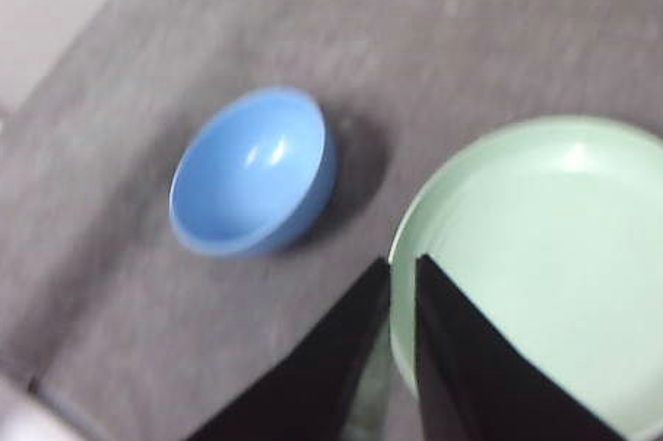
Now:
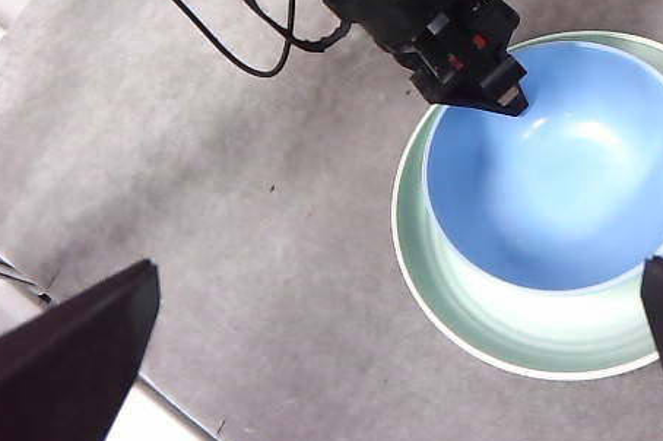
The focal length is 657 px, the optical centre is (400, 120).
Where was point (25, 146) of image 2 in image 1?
[19, 238]
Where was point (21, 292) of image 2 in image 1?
[10, 388]
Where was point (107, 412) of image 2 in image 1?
on the gripper
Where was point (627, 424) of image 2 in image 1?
out of view
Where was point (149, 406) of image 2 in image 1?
out of view
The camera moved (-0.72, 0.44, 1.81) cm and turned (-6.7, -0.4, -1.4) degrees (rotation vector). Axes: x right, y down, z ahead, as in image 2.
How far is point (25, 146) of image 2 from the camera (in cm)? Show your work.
In image 1: (19, 238)
Lens distortion: small
With the camera's turn undone = (19, 238) rotated by (6.7, 0.4, 1.4) degrees = (28, 151)
Disparity in y = 151 − 146 = 5 px, too small to triangulate
Estimated depth ≈ 63.4 cm
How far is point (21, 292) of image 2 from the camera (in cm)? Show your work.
In image 1: (10, 388)
Lens distortion: small
With the camera's turn undone = (10, 388) rotated by (6.7, 0.4, 1.4) degrees = (26, 292)
Disparity in x = 26 − 21 = 5 px, too small to triangulate
Estimated depth ≈ 55.2 cm
